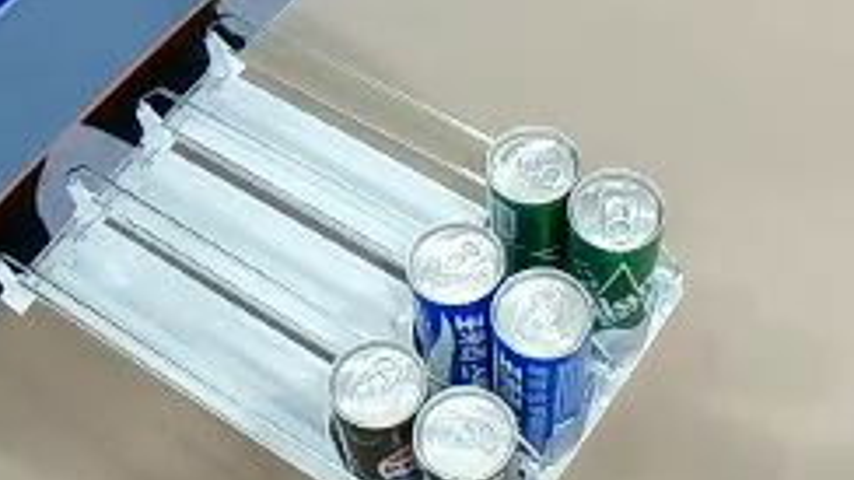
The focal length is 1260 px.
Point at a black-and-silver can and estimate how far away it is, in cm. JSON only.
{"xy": [470, 439], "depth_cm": 62.2}
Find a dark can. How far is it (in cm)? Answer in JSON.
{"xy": [376, 387], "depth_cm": 64.1}
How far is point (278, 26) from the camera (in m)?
0.910
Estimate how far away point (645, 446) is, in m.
0.741
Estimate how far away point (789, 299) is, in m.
0.772
